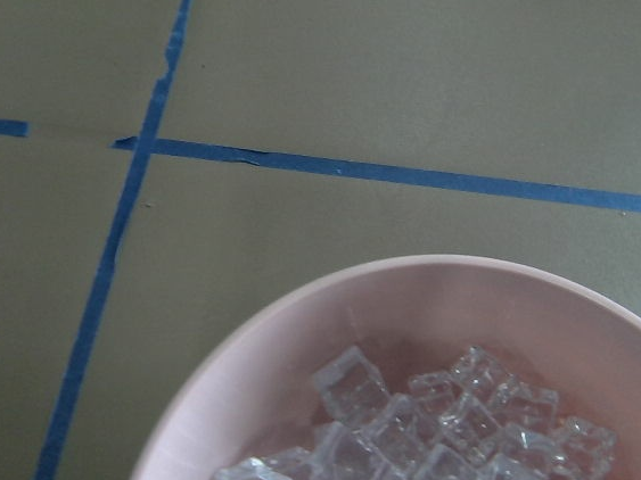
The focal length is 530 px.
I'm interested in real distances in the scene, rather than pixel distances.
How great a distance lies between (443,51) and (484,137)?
64 millimetres

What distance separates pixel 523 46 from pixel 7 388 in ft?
1.135

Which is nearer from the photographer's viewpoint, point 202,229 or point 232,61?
point 202,229

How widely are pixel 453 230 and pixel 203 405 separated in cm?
16.7

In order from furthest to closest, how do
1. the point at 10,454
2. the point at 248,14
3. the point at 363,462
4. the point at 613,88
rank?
the point at 248,14, the point at 613,88, the point at 10,454, the point at 363,462

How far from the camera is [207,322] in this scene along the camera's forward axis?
10.67 inches

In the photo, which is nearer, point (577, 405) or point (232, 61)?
point (577, 405)

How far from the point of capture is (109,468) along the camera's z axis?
24.9 cm

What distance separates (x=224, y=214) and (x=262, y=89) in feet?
0.274

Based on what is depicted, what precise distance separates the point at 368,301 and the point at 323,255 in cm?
9.2

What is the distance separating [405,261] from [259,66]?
0.197 m

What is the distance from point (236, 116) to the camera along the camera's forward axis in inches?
12.31

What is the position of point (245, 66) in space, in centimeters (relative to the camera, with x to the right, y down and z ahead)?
(-4.6, -10.6, 32.5)

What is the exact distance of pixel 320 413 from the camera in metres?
0.217

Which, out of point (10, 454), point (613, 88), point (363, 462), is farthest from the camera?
point (613, 88)

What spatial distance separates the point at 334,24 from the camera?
333 millimetres

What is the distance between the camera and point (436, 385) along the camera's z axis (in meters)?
0.221

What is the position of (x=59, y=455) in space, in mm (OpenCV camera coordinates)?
(-124, 103, 252)

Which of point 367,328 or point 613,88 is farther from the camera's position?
point 613,88

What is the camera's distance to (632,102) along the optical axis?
0.305m

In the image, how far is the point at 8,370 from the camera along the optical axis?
268mm

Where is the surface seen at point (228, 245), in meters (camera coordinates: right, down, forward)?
(-0.050, 0.003, 0.285)

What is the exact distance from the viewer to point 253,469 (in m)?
0.205
